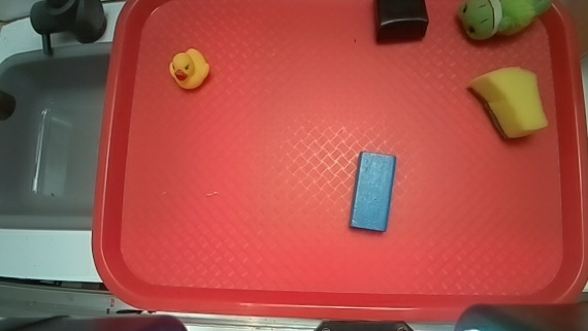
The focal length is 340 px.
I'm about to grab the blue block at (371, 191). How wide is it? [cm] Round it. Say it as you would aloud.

Three centimetres.

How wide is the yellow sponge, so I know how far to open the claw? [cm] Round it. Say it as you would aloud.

Four centimetres.

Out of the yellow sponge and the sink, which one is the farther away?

The sink.

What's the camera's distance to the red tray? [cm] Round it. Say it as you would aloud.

Twenty-seven centimetres.

